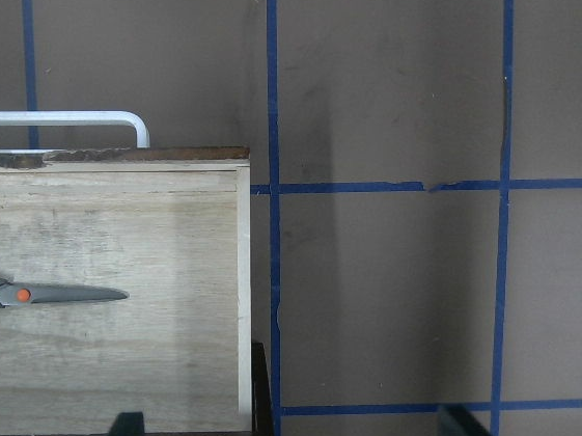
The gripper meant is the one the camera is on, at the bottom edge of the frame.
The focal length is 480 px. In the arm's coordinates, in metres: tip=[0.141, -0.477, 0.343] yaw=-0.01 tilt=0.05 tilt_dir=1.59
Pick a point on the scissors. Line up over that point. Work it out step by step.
Scissors: pixel (12, 294)
Spot straight below the gripper: (265, 281)
Error right in the picture ≈ -0.203 m
Error up in the picture ≈ 0.009 m, ignoring height (the point only appears below the landing spot because of the viewpoint)
Picture right, in the arm's axes = (cos(yaw), sin(yaw)) = (cos(-0.01), sin(-0.01)) = (1.000, -0.010)
Picture up, in the arm's axes = (-sin(yaw), cos(yaw)) = (0.010, 1.000)
Move = error right × picture right + error up × picture up = -0.203 × (1.000, -0.010) + 0.009 × (0.010, 1.000) = (-0.203, 0.011) m
Target = tip + move = (0.141, -0.477) + (-0.203, 0.011) = (-0.062, -0.466) m
Distance to move = √((-0.203)² + 0.011²) = 0.203 m
Lined up before moving (within 0.02 m)? 0.203 ≥ 0.02, so no
